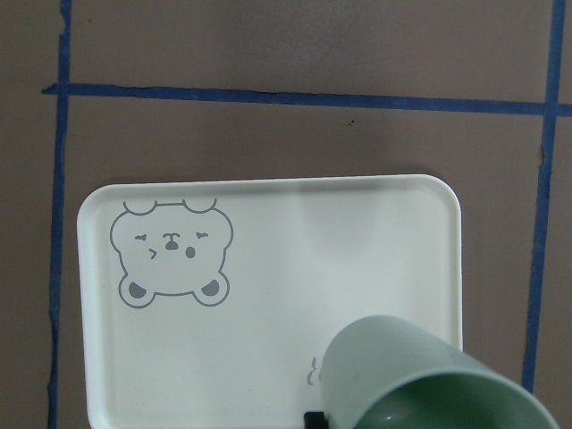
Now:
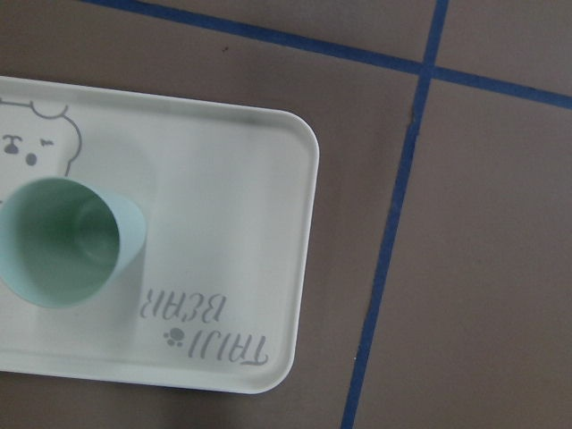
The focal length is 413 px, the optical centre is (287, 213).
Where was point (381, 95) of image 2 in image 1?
[508, 140]
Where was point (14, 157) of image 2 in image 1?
[175, 253]
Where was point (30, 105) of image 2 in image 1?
[183, 203]
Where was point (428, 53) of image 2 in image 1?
[549, 92]
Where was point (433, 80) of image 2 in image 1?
[558, 118]
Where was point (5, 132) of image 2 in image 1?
[165, 231]
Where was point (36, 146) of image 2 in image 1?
[193, 239]
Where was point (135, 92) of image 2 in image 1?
[275, 176]
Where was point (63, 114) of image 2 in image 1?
[213, 207]
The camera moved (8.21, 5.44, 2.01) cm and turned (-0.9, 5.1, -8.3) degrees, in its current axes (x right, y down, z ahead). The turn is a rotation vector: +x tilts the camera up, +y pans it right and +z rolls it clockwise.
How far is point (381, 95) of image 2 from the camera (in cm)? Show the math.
In image 1: (508, 140)
Lens distortion: small
Corrected for the turn = (508, 140) rotated by (0.9, -5.1, 8.3) degrees = (471, 165)
Shift in x = 471 - 381 = 90 px
Pixels from centre = 471 - 287 = 184 px
Depth = (focal length * move right - pixels from centre * move ahead) / shift = (413 * 8.21 - 184 * 2.01) / 90 = (3390.73 - 369.84) / 90 = 3020.89 / 90 = 33.6 cm
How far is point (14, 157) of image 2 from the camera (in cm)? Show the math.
In image 1: (175, 253)
Lens distortion: small
Corrected for the turn = (175, 253) rotated by (0.9, -5.1, 8.3) degrees = (130, 228)
Shift in x = 130 - 14 = 116 px
Pixels from centre = 130 - 287 = -157 px
Depth = (focal length * move right - pixels from centre * move ahead) / shift = (413 * 8.21 - (-157) * 2.01) / 116 = (3390.73 - (-315.57)) / 116 = 3706.3 / 116 = 32.0 cm
